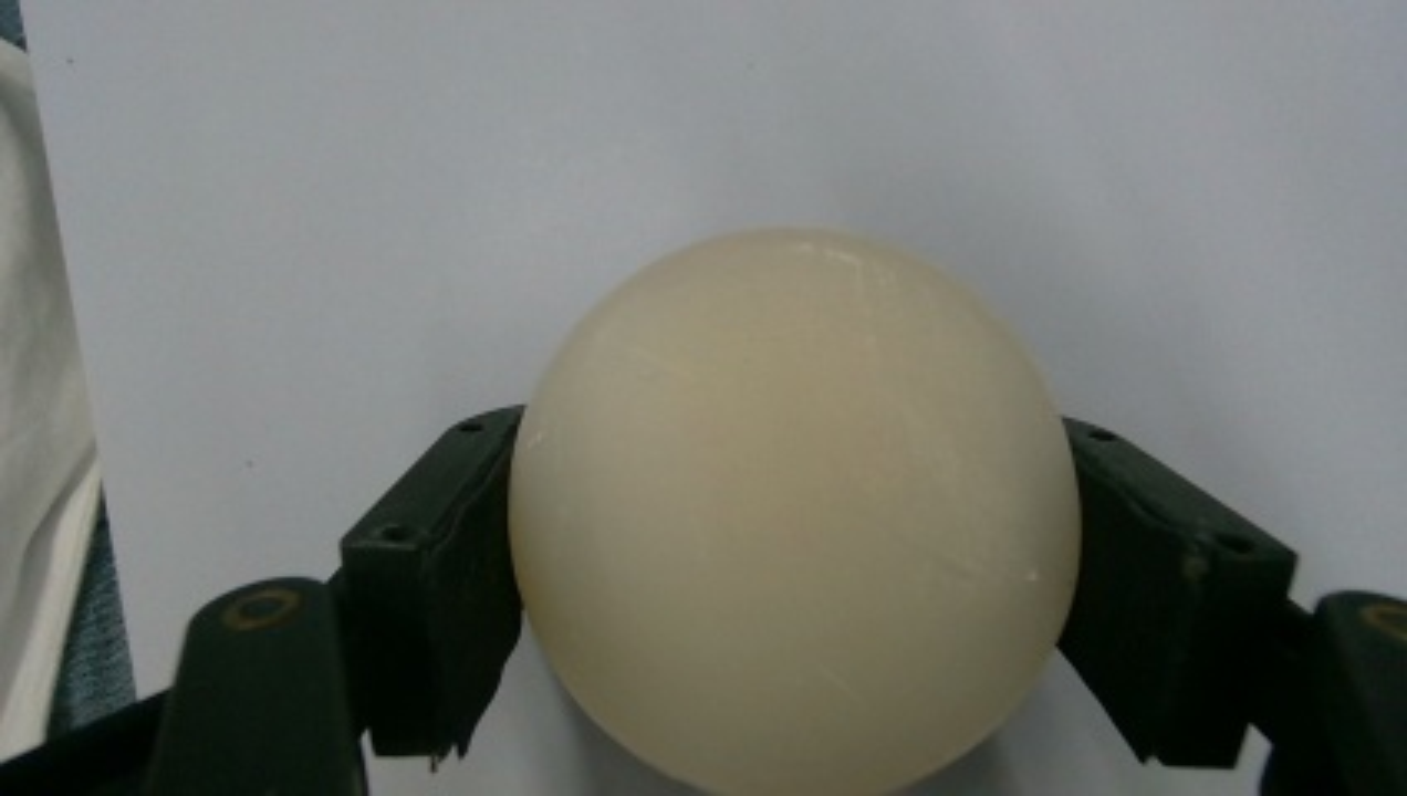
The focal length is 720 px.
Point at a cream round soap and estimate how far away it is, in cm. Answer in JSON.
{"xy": [794, 522], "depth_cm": 6.9}
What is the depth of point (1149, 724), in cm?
7.0
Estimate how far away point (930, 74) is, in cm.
12.7
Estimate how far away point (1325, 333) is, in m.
0.12
